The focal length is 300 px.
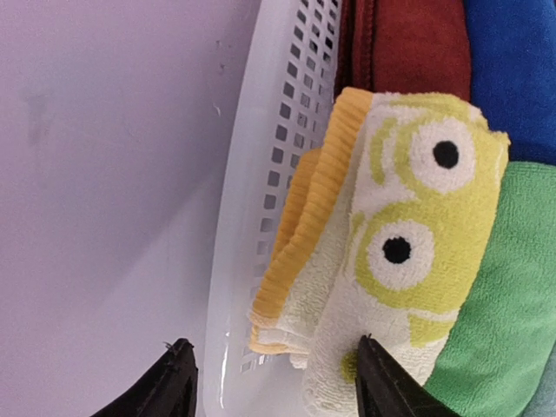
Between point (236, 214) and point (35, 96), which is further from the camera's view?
point (236, 214)

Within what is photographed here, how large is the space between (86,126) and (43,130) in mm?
19

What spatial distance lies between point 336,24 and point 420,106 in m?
0.101

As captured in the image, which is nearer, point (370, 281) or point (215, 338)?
point (370, 281)

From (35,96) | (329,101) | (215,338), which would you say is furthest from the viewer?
(329,101)

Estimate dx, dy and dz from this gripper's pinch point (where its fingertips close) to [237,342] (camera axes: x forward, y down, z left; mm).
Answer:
(33, 13, 18)

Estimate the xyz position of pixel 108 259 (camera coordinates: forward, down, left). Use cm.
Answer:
(11.8, 2.5, 7.5)

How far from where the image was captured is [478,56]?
0.126 m

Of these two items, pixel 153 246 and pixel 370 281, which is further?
pixel 153 246

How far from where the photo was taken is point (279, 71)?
12.2 centimetres

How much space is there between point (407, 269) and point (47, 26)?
5.74 inches

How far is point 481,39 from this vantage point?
0.403 ft

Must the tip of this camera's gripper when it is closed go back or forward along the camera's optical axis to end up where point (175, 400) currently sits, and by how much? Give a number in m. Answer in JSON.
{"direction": "back", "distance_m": 0.036}

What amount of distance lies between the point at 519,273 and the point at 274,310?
4.45 inches

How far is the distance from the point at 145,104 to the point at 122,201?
45 mm

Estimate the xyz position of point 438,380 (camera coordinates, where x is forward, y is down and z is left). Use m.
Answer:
(0.113, 0.087, -0.081)

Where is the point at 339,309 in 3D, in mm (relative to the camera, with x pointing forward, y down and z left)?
(90, 34, -21)

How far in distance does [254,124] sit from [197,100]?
50 millimetres

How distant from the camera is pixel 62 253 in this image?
0.096m

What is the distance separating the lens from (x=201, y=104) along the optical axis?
0.503 feet

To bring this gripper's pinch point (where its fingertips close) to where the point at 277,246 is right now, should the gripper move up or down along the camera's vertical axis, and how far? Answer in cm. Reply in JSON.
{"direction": "up", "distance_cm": 3.5}

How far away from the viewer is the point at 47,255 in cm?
9.0

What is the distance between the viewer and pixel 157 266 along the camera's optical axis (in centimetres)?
14.6

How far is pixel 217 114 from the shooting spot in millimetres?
166

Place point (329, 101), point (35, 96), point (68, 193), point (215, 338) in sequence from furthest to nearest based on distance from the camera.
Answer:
point (329, 101) > point (215, 338) > point (68, 193) > point (35, 96)

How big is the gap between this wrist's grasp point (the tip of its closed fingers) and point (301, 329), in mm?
16

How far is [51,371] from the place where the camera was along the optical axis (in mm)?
90
